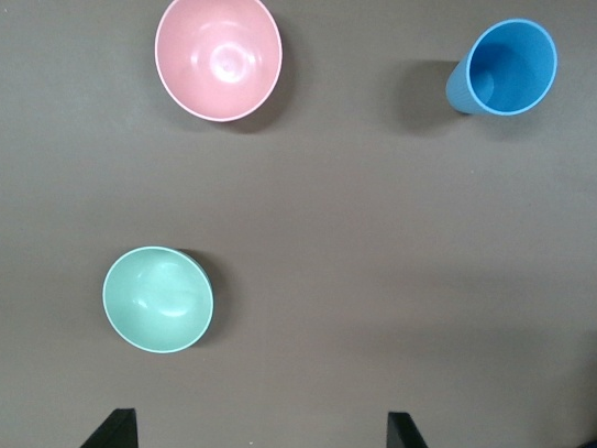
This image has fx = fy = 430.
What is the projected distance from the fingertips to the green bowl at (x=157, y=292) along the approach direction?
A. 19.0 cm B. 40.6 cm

B.

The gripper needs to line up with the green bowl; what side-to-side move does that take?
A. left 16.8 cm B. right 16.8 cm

A.

